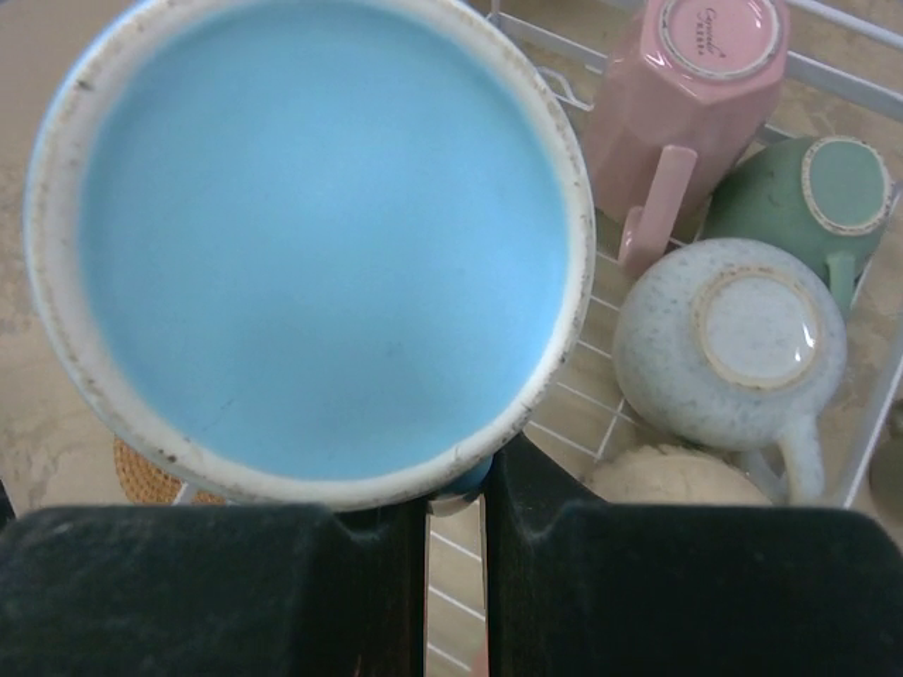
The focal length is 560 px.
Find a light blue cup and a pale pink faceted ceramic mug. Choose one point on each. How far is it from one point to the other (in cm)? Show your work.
Light blue cup: at (312, 232), depth ~ 6.9 cm
Pale pink faceted ceramic mug: at (694, 74), depth ~ 21.6 cm
Offset across the image ~ 14.5 cm
Depth offset = 21.6 - 6.9 = 14.7 cm
Total distance = sqrt(offset across the image**2 + depth offset**2) = sqrt(14.5**2 + 14.7**2) = 20.6 cm
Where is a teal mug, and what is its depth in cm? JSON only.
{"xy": [813, 198], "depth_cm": 25.6}
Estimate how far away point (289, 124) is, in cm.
6.9
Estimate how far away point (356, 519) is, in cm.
7.2
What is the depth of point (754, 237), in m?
0.28
